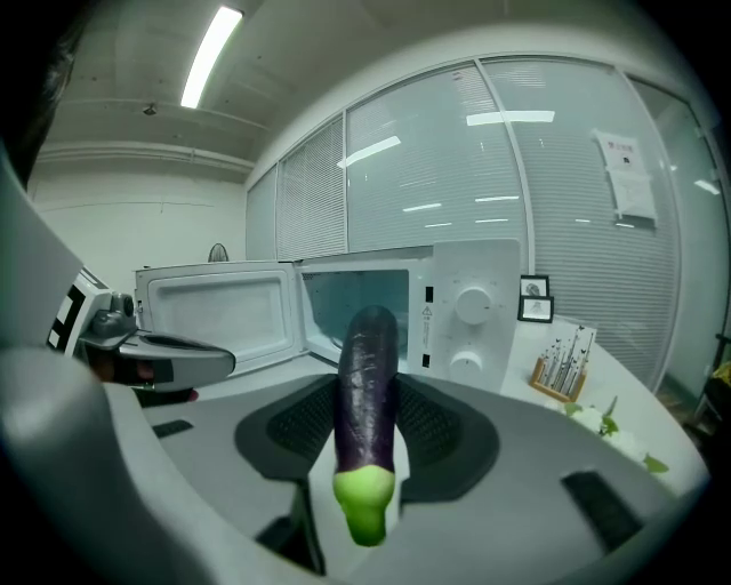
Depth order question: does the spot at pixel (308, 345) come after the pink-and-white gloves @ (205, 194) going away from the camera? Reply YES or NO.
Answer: not visible
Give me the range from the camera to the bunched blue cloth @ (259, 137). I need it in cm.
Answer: not in the image
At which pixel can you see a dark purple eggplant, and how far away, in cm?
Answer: (368, 378), 10.1 centimetres
